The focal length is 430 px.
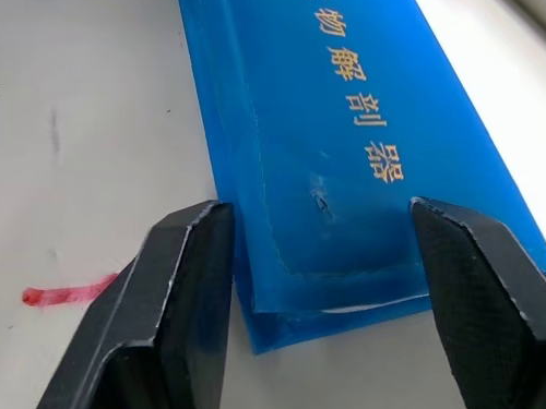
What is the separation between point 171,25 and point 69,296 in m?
0.091

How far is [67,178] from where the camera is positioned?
107 millimetres

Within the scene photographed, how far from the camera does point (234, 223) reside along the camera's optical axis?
10.0 cm

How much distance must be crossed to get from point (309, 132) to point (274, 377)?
0.057 m

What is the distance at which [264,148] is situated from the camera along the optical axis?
10.1 centimetres

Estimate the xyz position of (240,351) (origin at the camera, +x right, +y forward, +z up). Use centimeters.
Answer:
(-0.7, 9.7, -3.2)

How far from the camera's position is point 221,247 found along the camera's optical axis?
0.087 meters

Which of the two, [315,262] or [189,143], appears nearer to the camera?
[315,262]

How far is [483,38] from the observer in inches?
7.19

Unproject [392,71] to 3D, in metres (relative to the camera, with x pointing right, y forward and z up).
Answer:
(0.035, 0.125, 0.039)

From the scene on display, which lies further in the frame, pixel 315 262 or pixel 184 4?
pixel 184 4

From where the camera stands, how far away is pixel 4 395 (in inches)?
3.28

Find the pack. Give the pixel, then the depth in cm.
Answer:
(331, 111), 11.0 cm

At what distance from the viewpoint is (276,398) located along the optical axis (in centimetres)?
9.4

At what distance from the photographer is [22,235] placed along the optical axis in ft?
0.320

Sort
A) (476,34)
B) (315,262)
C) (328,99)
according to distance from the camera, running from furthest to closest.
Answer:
(476,34), (328,99), (315,262)

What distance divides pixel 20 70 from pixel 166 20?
0.047 meters

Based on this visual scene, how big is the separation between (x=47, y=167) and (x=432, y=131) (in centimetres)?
10.2
